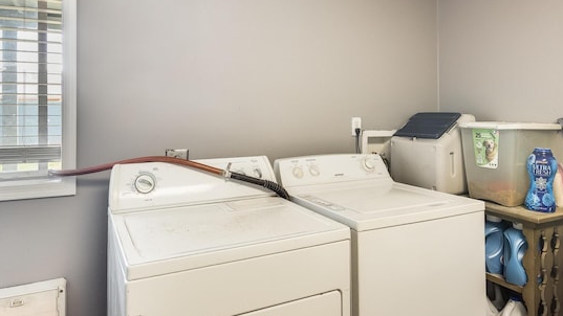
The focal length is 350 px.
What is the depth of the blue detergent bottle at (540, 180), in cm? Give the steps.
Edge pixels: (542, 147), (539, 211)
Actual size ~ 30.5 cm
Apparent size = sqrt((542 - 539)**2 + (211 - 147)**2) = 64 px
Depth = focal length * actual size / apparent size = 350 * 30.5 / 64 = 166.8 cm
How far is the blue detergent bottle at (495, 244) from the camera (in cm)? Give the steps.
Edge pixels: (495, 216), (492, 274)
Actual size ~ 28.7 cm
Apparent size = sqrt((495 - 492)**2 + (274 - 216)**2) = 58 px
Depth = focal length * actual size / apparent size = 350 * 28.7 / 58 = 173.2 cm
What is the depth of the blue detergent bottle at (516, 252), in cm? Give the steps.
Edge pixels: (514, 227), (514, 285)
Actual size ~ 27.5 cm
Apparent size = 285 - 227 = 58 px
Depth = focal length * actual size / apparent size = 350 * 27.5 / 58 = 165.9 cm
